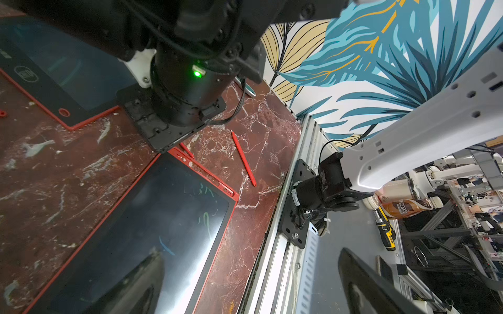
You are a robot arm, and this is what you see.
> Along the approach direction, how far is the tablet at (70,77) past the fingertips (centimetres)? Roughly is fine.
18 cm in the pointing direction.
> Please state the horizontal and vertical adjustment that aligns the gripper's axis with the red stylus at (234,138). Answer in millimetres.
It's 33 mm left and 44 mm down in the gripper's frame.
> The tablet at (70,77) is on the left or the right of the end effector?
The tablet at (70,77)? left.
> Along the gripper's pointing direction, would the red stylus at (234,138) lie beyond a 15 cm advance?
yep
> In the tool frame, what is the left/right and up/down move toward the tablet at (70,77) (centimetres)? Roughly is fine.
The sideways and vertical offset from the gripper's axis to the tablet at (70,77) is 23 cm left and 7 cm up.
